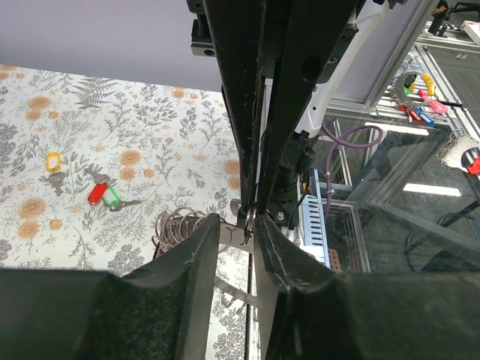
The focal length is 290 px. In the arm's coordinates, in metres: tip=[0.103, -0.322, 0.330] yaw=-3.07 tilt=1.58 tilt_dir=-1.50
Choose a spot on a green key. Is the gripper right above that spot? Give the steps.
Green key: pixel (113, 196)
Spot straight below the gripper: (210, 348)
Error right in the picture: about -0.186 m
Error up in the picture: about 0.228 m
Picture right, in the arm's axes = (cos(yaw), sin(yaw)) = (cos(-3.07), sin(-3.07)) = (-0.997, -0.072)
Picture up, in the arm's axes = (-sin(yaw), cos(yaw)) = (0.072, -0.997)
Move = error right * picture right + error up * picture up = -0.186 * (-0.997, -0.072) + 0.228 * (0.072, -0.997) = (0.202, -0.214) m
New position = tip + move = (0.103, -0.322) + (0.202, -0.214) = (0.305, -0.536) m
Length of the move = sqrt(0.202^2 + (-0.214)^2) = 0.294 m
Lined up (within 0.02 m)? 0.294 >= 0.02, so no
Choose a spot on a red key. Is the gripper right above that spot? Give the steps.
Red key: pixel (96, 193)
Spot straight below the gripper: (210, 348)
Error right in the picture: about -0.215 m
Error up in the picture: about 0.230 m
Picture right, in the arm's axes = (cos(yaw), sin(yaw)) = (cos(-3.07), sin(-3.07)) = (-0.997, -0.072)
Picture up, in the arm's axes = (-sin(yaw), cos(yaw)) = (0.072, -0.997)
Move = error right * picture right + error up * picture up = -0.215 * (-0.997, -0.072) + 0.230 * (0.072, -0.997) = (0.231, -0.214) m
New position = tip + move = (0.103, -0.322) + (0.231, -0.214) = (0.334, -0.536) m
Length of the move = sqrt(0.231^2 + (-0.214)^2) = 0.315 m
Lined up (within 0.02 m)? 0.315 >= 0.02, so no
